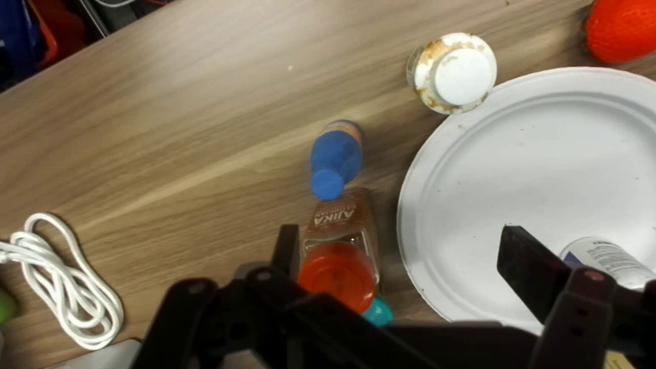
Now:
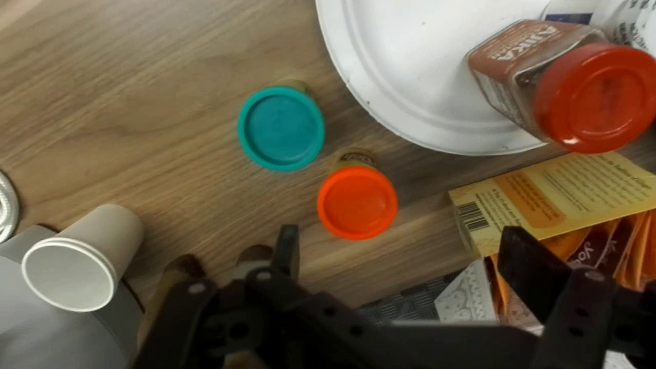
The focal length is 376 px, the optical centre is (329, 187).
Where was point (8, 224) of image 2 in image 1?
[111, 336]
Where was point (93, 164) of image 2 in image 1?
hidden
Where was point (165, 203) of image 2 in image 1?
hidden
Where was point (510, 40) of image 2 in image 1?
hidden
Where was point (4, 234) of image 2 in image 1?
[105, 342]
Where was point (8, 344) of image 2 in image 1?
out of view
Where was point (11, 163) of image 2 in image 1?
[126, 289]
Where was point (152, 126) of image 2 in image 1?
hidden
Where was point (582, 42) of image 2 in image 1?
hidden
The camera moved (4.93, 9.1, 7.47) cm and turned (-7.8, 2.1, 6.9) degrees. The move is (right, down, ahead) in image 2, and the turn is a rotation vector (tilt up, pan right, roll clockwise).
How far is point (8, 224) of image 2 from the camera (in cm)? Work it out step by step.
In image 1: (111, 336)
Lens distortion: small
Without the rotation = (111, 336) rotated by (7.8, -2.1, -6.9) degrees = (119, 307)
Parallax in x = 119 - 8 = 111 px
Pixels from centre = 119 - 329 = -210 px
Depth = (focal length · move right - pixels from centre · move ahead) / parallax = (376 · 4.93 - (-210) · 7.47) / 111 = (1853.68 - (-1568.7)) / 111 = 3422.38 / 111 = 30.8 cm
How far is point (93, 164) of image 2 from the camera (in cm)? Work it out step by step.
In image 1: hidden, so can't triangulate
Estimated depth ≈ 29.0 cm
